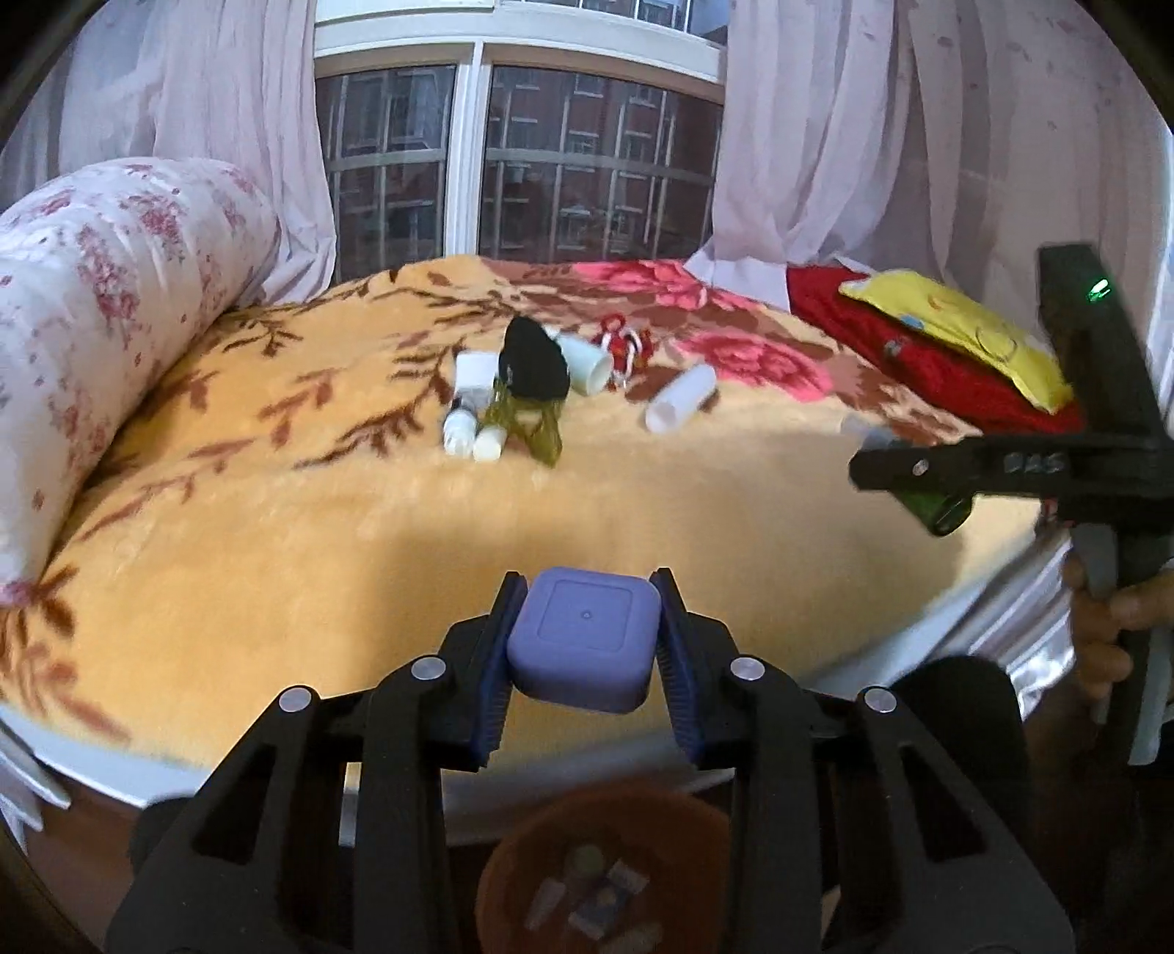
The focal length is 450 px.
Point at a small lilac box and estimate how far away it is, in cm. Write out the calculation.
Pixel: (580, 647)
Endpoints: (512, 628), (655, 650)
Span in the image = sqrt((655 - 512)**2 + (650 - 628)**2) = 145 px
Real span ~ 3.0 cm
Distance = focal length * real span / span in the image = 450 * 3.0 / 145 = 9.3 cm
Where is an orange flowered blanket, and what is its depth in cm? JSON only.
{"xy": [279, 525], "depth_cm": 18.4}
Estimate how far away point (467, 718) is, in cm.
6.8
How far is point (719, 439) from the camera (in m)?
0.334
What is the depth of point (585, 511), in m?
0.216
